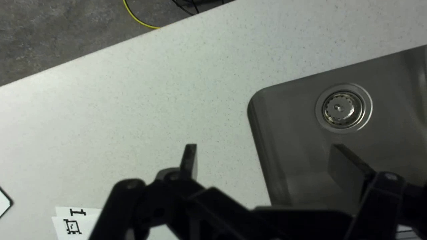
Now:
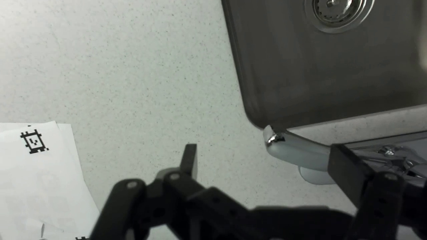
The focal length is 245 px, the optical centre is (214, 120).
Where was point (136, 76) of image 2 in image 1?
hidden
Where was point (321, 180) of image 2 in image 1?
out of view
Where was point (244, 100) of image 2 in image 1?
[271, 198]
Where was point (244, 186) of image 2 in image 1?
out of view
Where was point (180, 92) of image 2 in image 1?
hidden
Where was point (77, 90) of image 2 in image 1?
hidden
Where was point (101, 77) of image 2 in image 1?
hidden
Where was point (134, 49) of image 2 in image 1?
hidden
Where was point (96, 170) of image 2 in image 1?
out of view
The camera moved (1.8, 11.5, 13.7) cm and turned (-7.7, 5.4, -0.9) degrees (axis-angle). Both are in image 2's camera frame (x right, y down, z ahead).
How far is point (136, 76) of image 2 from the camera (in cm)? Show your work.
Match in image 1: hidden, so can't triangulate
Depth by eye ≈ 35.4 cm
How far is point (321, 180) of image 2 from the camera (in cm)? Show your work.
Match in image 1: out of view, so can't triangulate
Depth by eye ≈ 36.5 cm
